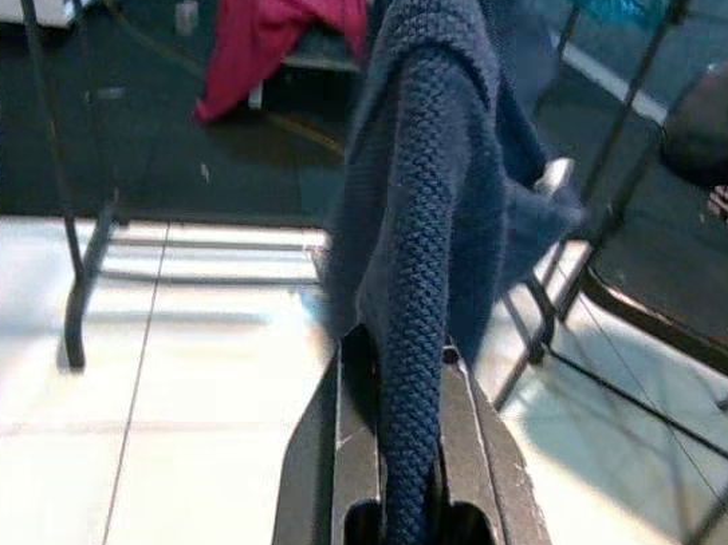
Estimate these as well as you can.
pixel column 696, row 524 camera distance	38.5 inches
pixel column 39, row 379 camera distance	37.3 inches
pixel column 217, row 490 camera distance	33.6 inches
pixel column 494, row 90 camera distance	3.3 inches
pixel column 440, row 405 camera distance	3.0 inches
